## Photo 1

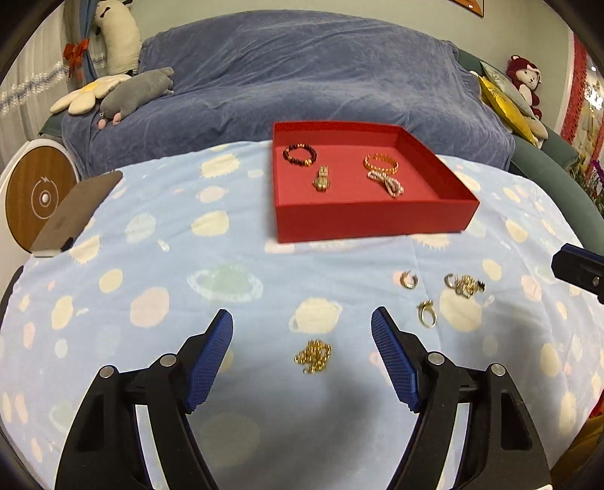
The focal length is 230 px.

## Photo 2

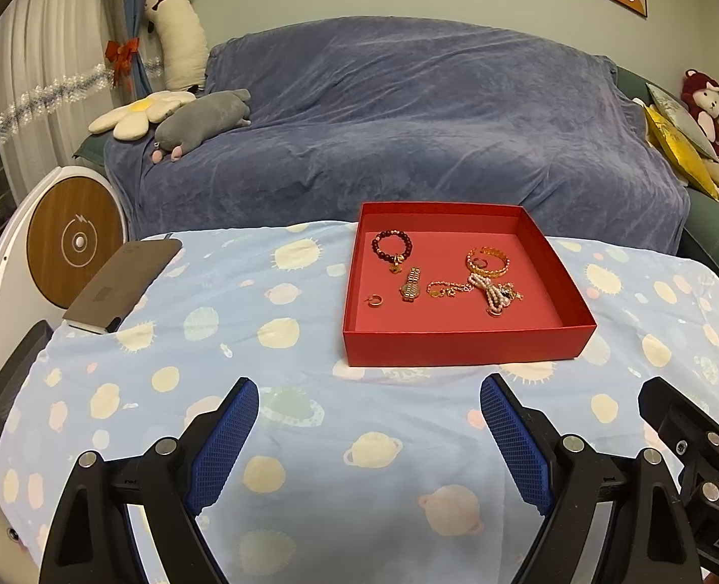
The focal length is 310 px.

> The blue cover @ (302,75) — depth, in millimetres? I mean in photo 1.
872 mm from the camera.
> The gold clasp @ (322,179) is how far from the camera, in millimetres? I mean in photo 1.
About 302 mm from the camera.
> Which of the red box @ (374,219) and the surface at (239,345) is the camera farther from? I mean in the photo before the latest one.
The red box @ (374,219) is further away.
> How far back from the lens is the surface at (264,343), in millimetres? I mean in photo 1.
The surface at (264,343) sits about 166 mm away.
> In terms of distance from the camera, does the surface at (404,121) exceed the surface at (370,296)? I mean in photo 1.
yes
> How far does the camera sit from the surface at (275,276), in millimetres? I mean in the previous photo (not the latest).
Maybe 208 mm.
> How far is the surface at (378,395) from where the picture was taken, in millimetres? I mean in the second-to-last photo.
The surface at (378,395) sits about 140 mm away.
